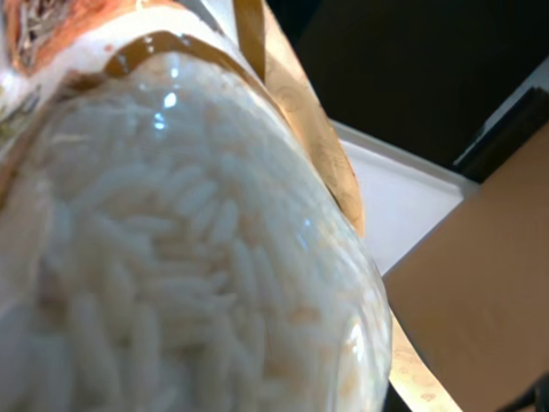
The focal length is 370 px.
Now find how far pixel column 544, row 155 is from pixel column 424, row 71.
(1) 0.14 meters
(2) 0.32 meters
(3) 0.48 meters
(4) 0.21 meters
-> (2)
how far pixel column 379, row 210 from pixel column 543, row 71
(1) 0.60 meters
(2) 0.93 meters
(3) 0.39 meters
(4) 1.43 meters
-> (3)
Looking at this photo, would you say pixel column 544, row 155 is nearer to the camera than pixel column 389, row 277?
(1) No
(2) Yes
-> (2)
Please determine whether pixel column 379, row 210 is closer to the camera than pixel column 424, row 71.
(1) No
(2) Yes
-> (1)
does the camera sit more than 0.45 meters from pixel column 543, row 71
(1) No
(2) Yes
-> (2)
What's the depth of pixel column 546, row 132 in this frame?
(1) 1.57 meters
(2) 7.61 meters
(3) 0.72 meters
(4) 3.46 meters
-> (3)
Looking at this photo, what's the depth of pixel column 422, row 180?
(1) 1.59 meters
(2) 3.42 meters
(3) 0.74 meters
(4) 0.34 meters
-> (3)
